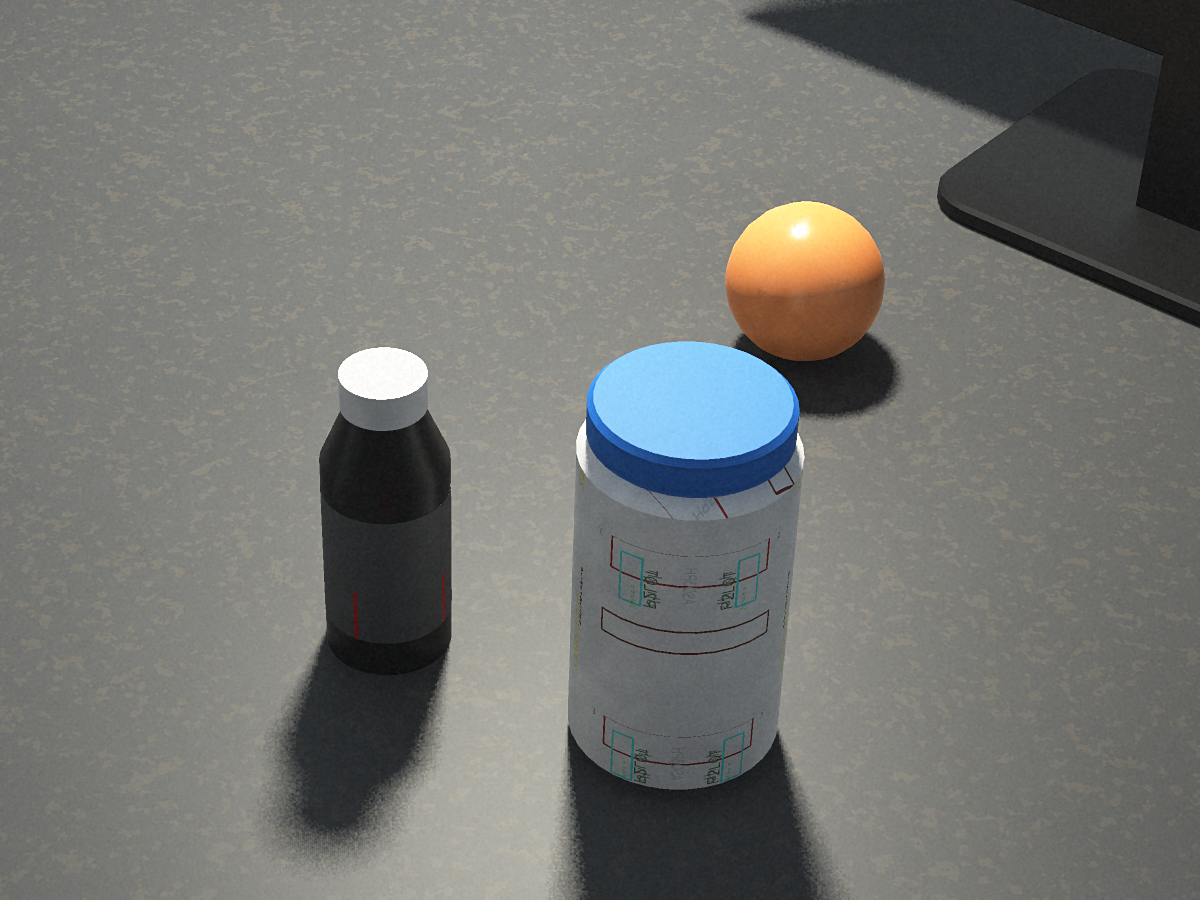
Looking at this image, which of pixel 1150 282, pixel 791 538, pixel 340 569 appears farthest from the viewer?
pixel 1150 282

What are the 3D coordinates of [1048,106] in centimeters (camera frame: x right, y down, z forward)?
(21.6, -16.5, 123.2)

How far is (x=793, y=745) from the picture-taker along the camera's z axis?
887 mm

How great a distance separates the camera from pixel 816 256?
102.9 centimetres

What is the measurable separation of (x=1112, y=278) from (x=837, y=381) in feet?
0.478

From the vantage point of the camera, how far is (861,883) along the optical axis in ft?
2.745

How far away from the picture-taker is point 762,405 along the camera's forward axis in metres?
0.805

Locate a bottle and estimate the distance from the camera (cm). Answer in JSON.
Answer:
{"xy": [386, 518], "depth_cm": 86.7}

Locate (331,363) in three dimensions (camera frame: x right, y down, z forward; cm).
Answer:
(-11.1, -3.6, 106.1)

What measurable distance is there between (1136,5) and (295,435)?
0.427 meters

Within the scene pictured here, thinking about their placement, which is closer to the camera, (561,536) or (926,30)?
(561,536)

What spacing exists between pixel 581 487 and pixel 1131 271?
1.299 feet

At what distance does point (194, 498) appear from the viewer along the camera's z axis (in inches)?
38.84

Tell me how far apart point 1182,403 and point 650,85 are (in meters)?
0.334

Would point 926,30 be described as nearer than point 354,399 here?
No

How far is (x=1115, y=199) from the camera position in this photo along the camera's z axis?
45.87 inches

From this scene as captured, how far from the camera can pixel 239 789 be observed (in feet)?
2.829

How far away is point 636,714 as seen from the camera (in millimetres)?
843
